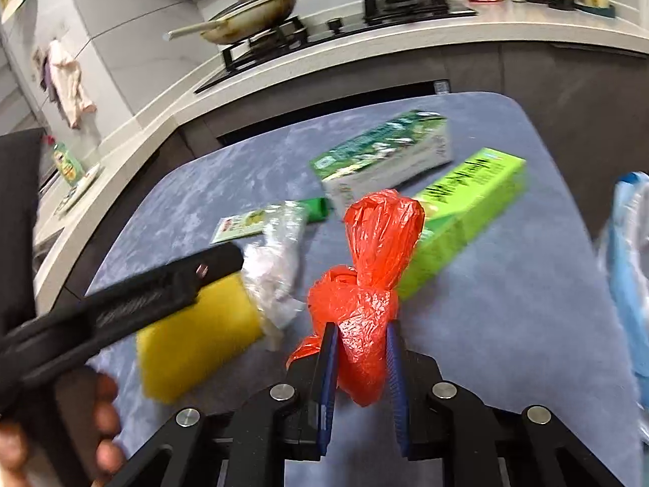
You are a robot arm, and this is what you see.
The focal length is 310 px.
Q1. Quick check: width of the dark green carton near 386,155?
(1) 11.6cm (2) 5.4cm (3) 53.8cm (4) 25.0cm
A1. (2)

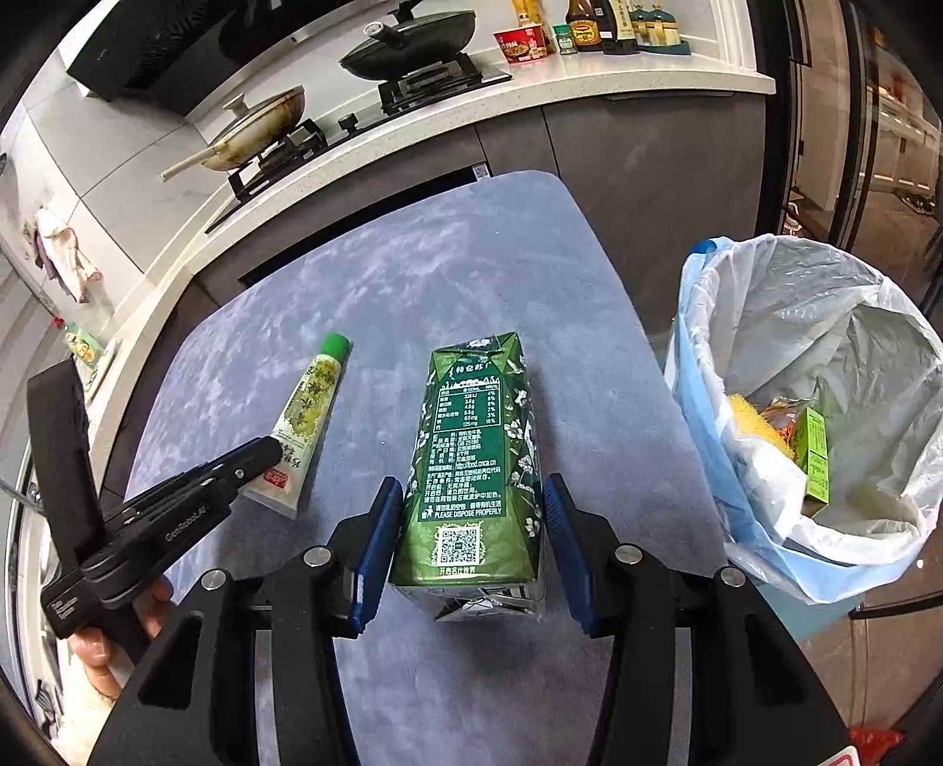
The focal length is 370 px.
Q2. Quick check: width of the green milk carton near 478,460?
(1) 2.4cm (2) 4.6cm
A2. (2)

